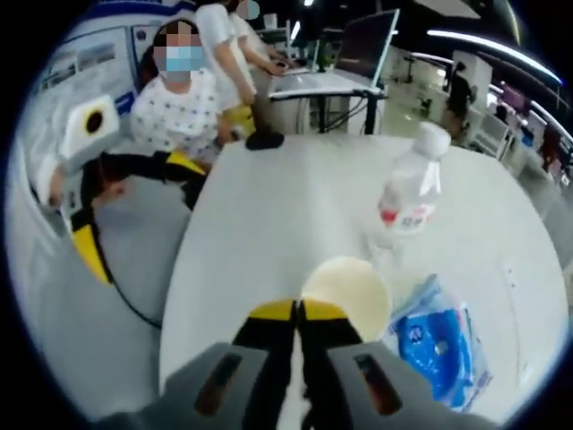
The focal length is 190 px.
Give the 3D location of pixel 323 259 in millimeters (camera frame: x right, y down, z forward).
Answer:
(37, 55, 238)

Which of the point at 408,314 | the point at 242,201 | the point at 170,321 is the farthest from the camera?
the point at 242,201

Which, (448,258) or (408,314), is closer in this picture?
(408,314)

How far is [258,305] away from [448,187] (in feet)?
1.481

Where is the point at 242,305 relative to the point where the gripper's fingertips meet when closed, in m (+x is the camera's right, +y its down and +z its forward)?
(-0.075, 0.051, 0.073)

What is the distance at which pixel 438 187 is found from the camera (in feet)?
0.450

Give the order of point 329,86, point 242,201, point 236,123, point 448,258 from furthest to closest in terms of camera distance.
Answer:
point 236,123 > point 329,86 > point 242,201 > point 448,258

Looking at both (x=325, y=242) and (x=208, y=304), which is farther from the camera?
(x=325, y=242)

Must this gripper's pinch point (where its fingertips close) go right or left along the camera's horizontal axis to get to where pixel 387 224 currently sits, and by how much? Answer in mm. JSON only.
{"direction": "right", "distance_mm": 88}

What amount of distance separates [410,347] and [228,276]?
236 mm

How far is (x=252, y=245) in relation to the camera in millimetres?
257

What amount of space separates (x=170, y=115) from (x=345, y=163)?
23.49 inches

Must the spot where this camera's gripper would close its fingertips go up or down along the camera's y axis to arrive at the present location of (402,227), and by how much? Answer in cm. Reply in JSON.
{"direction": "up", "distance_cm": 4.4}

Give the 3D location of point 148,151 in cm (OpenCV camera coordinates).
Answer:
(-50.2, -22.3, 46.4)

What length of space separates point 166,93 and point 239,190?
1.674 ft

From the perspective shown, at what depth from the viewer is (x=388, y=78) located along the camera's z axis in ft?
11.632

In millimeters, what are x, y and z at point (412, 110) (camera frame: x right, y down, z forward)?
(2727, -2483, 3206)

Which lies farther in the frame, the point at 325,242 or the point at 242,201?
the point at 242,201

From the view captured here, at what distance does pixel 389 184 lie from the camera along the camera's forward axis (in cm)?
17.3

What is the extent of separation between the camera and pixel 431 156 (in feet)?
0.400

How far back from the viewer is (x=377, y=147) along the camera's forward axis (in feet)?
1.419

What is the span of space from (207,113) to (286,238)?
64.5cm

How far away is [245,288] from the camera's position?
21.5cm

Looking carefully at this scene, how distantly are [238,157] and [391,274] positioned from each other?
400 millimetres

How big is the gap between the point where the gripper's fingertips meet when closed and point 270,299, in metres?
0.097

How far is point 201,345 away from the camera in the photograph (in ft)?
0.536

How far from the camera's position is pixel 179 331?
0.172 metres
